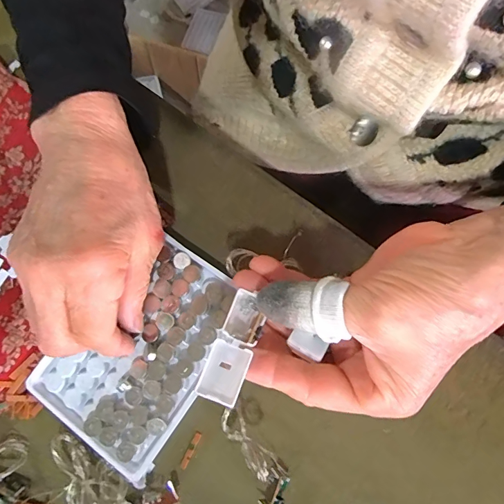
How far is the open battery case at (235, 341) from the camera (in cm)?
19.8
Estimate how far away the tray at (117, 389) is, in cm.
25.2
